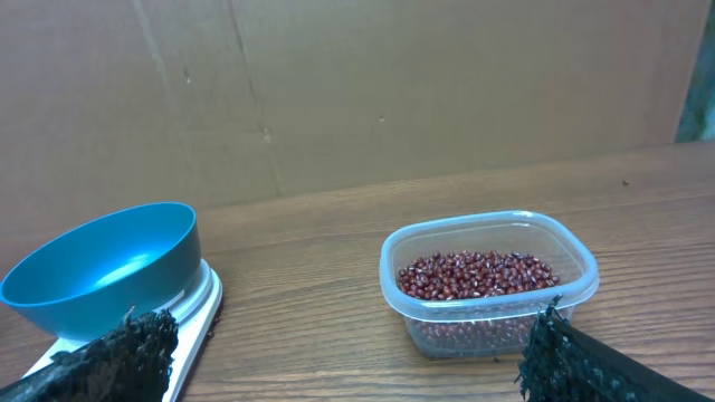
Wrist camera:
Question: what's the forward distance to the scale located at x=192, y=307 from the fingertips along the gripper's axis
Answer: About 8.0 in.

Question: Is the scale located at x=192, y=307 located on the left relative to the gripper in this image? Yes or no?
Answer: Yes.

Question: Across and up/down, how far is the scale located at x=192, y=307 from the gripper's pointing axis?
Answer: 6.3 in to the left, then 6.7 in down.

